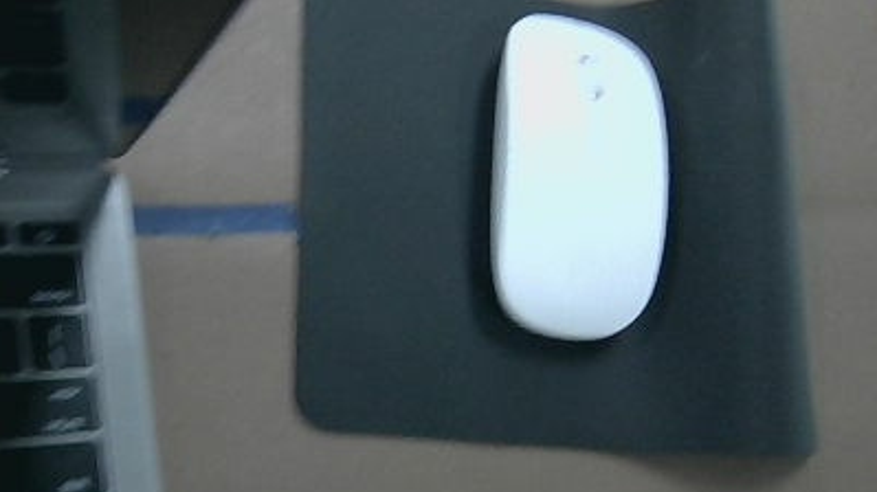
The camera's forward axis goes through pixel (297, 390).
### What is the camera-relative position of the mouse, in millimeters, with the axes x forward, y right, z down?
334, 93, -86

